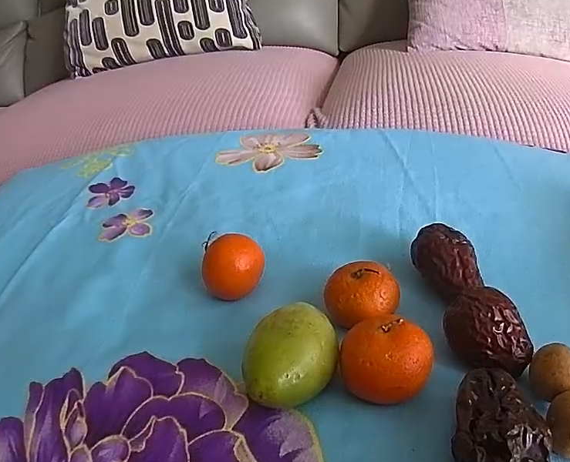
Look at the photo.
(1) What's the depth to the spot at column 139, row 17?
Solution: 0.813 m
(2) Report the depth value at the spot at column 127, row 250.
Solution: 0.301 m
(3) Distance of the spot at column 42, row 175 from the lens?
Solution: 0.436 m
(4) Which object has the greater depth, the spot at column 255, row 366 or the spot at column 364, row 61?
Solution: the spot at column 364, row 61
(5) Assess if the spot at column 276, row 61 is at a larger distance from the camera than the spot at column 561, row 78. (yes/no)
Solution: yes
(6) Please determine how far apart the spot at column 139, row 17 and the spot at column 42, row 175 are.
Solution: 0.519 m
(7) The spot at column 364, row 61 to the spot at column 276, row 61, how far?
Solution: 0.149 m
